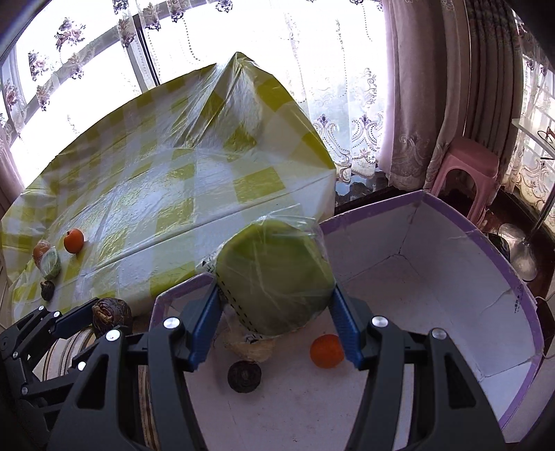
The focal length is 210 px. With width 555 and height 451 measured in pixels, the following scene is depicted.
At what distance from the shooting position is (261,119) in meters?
0.281

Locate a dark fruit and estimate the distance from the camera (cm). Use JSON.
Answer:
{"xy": [245, 376], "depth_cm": 18.7}

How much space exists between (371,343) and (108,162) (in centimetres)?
72.3

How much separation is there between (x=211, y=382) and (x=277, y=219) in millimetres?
225

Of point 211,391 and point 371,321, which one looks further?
point 211,391

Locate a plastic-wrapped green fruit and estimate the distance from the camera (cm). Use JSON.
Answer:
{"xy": [278, 274], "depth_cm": 10.0}

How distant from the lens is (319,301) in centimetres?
10.1

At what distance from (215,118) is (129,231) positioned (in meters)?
0.248

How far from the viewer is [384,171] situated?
1.060 metres

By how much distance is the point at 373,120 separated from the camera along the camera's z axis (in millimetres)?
873

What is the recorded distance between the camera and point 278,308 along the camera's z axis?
0.099 m

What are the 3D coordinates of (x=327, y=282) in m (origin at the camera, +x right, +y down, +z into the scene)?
(0.025, 0.027, 0.102)

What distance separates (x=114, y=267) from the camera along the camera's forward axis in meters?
0.211

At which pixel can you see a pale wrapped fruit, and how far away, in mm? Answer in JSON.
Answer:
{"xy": [248, 347], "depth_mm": 205}

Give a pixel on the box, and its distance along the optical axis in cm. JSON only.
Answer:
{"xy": [434, 305], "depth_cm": 20.9}

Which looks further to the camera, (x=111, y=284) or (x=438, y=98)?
(x=438, y=98)

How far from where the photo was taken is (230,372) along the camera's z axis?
0.620ft

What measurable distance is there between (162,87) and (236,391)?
761mm

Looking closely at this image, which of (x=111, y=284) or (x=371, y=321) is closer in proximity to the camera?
(x=371, y=321)

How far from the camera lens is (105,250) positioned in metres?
0.238

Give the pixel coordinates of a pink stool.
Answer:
(465, 167)

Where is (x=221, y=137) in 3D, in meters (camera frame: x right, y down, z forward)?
(-0.097, -0.161, 0.345)
